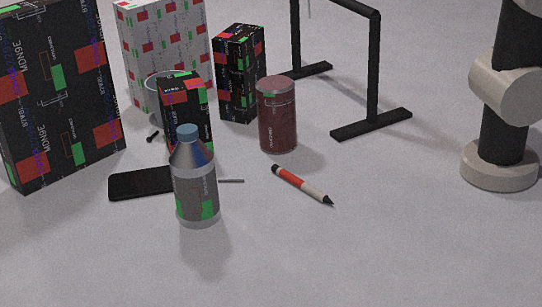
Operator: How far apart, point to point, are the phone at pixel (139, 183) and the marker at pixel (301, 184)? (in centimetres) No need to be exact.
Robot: 26
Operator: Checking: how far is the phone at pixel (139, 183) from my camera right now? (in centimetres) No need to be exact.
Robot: 103
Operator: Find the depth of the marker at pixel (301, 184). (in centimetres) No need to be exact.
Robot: 100
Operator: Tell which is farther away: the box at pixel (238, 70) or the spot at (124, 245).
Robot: box at pixel (238, 70)
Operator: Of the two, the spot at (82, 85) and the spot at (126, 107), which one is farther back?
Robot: spot at (126, 107)
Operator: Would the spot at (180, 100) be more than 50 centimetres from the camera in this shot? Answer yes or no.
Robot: Yes
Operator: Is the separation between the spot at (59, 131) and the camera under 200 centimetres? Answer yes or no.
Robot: Yes
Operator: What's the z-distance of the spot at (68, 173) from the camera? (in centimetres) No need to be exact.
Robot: 108
